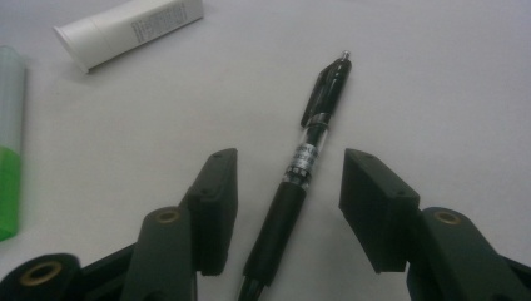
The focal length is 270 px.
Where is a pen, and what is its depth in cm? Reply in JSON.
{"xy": [264, 258], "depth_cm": 9.5}
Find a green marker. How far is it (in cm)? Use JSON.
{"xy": [14, 134], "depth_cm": 12.9}
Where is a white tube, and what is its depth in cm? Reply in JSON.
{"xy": [97, 38], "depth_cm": 15.2}
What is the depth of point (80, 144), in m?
0.13
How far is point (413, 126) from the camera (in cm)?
13.9
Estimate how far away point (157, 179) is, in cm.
12.3
